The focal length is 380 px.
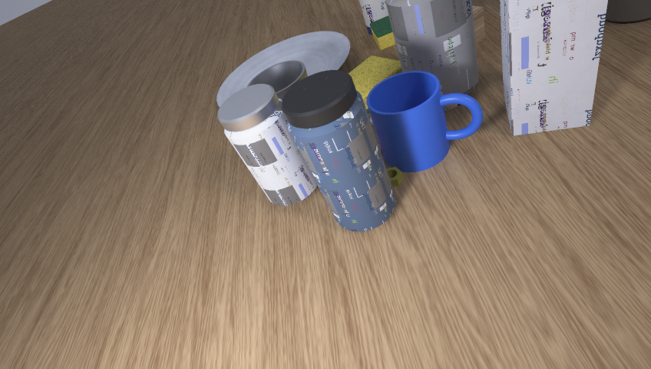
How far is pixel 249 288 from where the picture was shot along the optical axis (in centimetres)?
37.2

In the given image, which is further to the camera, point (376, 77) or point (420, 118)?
point (376, 77)

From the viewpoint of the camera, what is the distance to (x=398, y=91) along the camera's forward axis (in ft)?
1.36

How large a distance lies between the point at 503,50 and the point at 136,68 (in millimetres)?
1015

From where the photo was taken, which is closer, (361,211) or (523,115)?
(361,211)

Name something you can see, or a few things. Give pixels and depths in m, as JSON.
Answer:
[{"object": "jar", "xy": [266, 144], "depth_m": 0.370}, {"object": "nut", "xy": [398, 175], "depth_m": 0.394}, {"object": "mug", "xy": [419, 125], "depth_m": 0.362}]

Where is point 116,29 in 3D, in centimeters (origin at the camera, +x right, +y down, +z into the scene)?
(-89.6, -66.3, 160.8)

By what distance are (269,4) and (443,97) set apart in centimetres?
84.2

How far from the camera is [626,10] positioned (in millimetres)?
438

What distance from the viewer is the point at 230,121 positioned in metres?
0.36

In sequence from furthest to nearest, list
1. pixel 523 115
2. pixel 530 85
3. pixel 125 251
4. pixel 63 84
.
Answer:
pixel 63 84 → pixel 125 251 → pixel 523 115 → pixel 530 85

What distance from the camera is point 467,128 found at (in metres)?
0.38

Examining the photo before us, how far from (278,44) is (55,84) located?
1.00 meters

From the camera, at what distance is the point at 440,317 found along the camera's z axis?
287 millimetres

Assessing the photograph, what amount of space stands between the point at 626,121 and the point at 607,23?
19.1 centimetres

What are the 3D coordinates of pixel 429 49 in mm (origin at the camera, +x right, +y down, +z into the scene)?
(114, -148, 411)

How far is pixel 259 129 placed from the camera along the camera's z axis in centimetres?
36.1

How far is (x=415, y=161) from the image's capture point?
1.288ft
